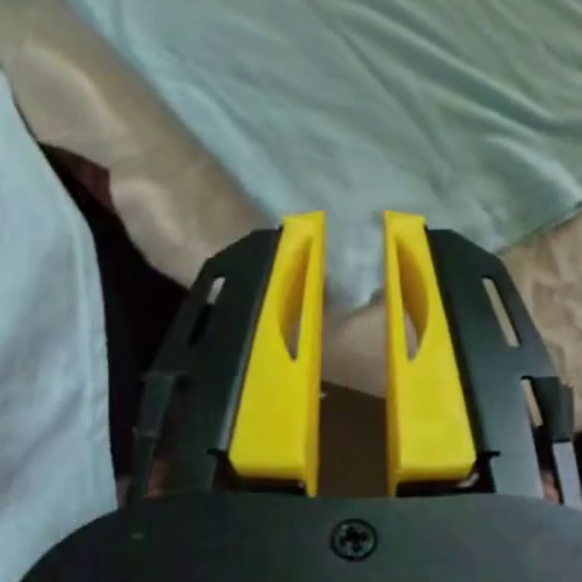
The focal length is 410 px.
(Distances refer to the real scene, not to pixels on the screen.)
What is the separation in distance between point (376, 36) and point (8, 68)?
23.8cm

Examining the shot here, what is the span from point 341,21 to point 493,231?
0.487 feet

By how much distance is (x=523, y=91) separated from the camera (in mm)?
200

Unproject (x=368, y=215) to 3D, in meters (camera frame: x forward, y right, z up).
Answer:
(0.203, 0.039, 0.038)

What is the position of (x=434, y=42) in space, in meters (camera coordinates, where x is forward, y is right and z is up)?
(0.201, 0.082, 0.143)

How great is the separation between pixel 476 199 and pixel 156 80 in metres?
0.189

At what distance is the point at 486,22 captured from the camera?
201 mm

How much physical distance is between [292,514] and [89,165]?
0.218 meters

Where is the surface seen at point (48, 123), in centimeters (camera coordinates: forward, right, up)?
(21.0, -14.7, 9.1)

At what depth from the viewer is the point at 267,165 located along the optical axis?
203 mm

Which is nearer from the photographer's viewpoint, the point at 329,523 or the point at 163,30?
the point at 329,523

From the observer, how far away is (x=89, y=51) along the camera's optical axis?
0.209 m

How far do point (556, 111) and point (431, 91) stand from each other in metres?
0.083

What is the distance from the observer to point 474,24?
0.201 meters

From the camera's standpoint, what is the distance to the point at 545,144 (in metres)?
0.200

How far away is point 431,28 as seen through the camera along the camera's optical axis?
0.660ft

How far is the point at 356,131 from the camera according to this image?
0.203m

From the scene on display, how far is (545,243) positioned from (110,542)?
235 millimetres

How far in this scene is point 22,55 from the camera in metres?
0.211

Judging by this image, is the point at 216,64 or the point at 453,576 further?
the point at 216,64

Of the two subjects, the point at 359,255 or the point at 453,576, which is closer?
the point at 453,576
